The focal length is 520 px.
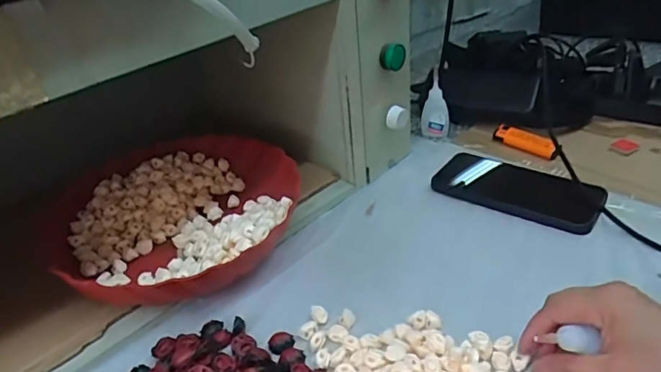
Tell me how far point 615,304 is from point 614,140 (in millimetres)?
360

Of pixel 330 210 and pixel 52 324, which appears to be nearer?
pixel 52 324

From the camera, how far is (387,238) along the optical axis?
0.526 m

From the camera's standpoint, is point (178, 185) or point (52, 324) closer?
point (52, 324)

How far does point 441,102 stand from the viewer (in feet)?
2.217

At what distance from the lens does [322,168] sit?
615 mm

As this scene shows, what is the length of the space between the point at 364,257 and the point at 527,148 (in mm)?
261

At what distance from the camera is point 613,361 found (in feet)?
1.081

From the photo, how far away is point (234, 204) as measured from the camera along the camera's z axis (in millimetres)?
557

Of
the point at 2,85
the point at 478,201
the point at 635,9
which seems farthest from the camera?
the point at 635,9

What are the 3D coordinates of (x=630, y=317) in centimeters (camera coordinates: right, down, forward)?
(18.8, 8.2, 32.6)

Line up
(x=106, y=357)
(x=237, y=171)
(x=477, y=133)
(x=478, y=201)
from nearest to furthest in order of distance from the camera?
1. (x=106, y=357)
2. (x=478, y=201)
3. (x=237, y=171)
4. (x=477, y=133)

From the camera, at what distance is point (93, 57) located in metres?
0.337

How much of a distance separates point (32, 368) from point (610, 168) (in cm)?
60.6

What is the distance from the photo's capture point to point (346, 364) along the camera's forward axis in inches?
15.04

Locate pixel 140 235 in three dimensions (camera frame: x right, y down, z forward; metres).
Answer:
(-0.189, 0.049, 0.516)

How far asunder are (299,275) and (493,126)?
13.64 inches

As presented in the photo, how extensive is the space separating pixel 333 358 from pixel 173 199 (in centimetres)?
25.7

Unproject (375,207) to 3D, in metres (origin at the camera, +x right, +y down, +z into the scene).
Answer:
(0.048, 0.023, 0.555)

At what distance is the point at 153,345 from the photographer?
1.387 ft

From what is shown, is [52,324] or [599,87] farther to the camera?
[599,87]

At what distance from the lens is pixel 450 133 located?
697mm

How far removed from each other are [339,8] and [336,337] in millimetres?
294
